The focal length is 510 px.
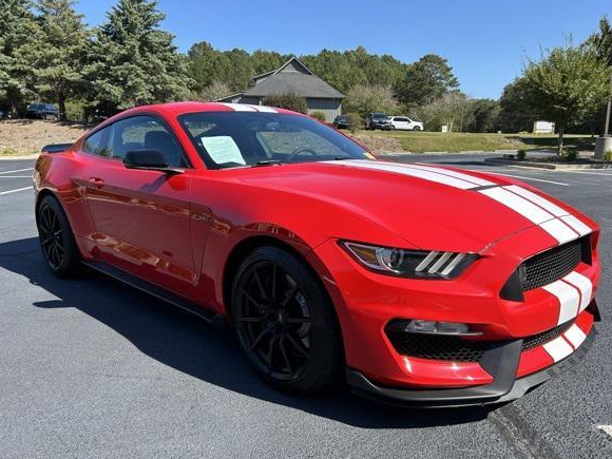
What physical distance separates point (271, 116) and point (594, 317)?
8.13ft

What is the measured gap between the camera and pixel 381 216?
2240 mm

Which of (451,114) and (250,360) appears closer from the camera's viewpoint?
(250,360)

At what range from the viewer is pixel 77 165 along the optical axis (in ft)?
14.1

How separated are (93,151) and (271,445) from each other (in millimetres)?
3095

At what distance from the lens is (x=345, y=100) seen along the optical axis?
6009cm

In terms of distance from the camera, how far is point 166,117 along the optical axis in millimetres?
3468

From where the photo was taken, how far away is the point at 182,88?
34043 mm

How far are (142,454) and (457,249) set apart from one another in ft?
5.18

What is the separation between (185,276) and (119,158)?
4.42 feet

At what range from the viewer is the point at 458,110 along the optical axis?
6096 cm

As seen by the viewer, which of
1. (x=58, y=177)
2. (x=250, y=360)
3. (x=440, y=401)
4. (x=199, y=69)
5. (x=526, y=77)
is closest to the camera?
(x=440, y=401)

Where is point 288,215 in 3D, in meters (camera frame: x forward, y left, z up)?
(2.43, 0.08, 0.07)

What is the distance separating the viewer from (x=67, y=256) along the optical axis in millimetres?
4402

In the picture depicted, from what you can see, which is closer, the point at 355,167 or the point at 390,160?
the point at 355,167

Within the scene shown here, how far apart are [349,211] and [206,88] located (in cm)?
7068

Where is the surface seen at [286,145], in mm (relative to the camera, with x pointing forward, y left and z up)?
(3590, 136, 591)

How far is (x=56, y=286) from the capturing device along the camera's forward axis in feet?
14.6

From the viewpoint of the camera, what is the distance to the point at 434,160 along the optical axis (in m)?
23.3

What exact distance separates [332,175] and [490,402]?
1413mm

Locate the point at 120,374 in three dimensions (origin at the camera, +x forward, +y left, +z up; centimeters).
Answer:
(289, 104, -81)

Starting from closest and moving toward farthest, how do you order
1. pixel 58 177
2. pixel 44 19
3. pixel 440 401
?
pixel 440 401, pixel 58 177, pixel 44 19

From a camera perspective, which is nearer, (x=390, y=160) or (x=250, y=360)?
(x=250, y=360)
